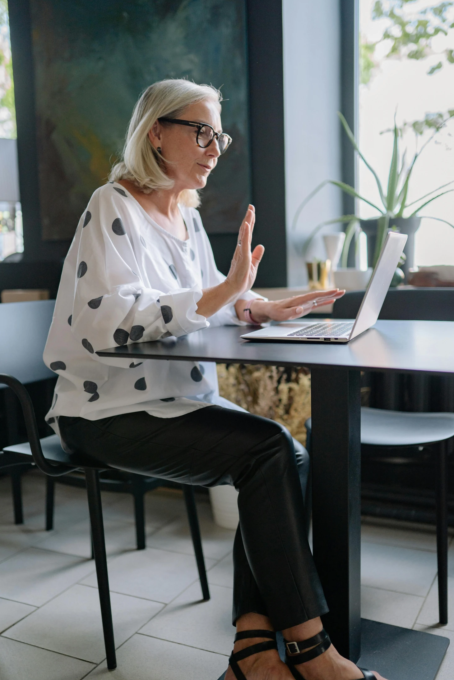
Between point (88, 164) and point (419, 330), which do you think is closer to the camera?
point (419, 330)

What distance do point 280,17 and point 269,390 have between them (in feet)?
4.57

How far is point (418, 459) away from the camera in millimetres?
2221

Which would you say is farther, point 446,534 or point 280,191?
point 280,191

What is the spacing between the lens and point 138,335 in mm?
1283

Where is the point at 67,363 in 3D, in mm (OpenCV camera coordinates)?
(-377, 55, 1487)

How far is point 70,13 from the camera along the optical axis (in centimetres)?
281

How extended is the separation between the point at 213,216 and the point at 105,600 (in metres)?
1.60

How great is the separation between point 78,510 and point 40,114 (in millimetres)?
1845

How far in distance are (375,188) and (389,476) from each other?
1.29 meters

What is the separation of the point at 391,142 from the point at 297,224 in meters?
0.61

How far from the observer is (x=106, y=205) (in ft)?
4.68

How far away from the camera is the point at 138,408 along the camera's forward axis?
138 centimetres

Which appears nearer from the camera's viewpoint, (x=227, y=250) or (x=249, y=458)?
(x=249, y=458)

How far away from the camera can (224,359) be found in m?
1.07

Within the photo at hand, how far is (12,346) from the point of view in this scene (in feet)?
5.91

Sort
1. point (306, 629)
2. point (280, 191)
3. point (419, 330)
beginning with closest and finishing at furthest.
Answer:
point (306, 629) < point (419, 330) < point (280, 191)

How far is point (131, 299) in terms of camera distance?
1.27 m

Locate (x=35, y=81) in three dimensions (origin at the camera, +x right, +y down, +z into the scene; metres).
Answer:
(-0.90, -1.22, 2.97)

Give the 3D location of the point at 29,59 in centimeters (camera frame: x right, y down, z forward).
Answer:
(-94, -134, 300)

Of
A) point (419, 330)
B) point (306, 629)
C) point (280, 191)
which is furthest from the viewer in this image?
point (280, 191)

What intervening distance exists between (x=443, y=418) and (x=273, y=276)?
984 mm

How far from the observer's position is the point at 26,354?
1856 millimetres
